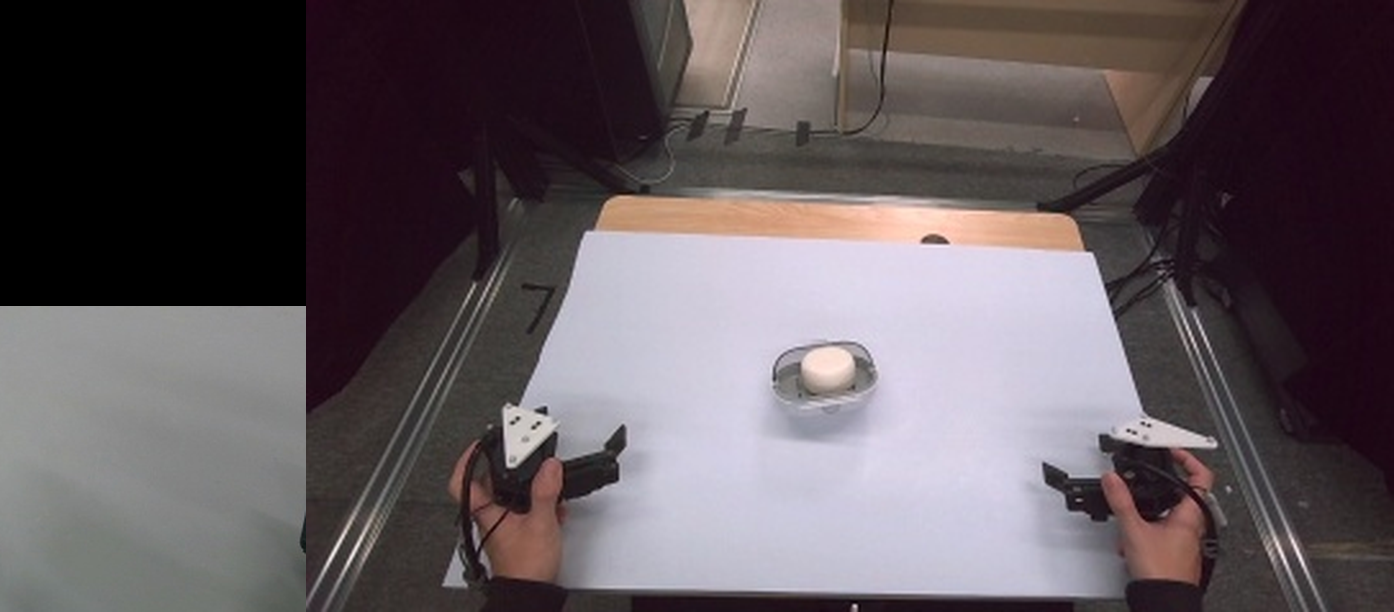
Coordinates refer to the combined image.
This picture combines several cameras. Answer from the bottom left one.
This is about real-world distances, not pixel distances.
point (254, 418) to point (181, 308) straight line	6.7 cm
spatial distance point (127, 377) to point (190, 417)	3.2 cm
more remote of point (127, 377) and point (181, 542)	point (127, 377)
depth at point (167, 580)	10.2 cm
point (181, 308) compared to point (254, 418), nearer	point (254, 418)
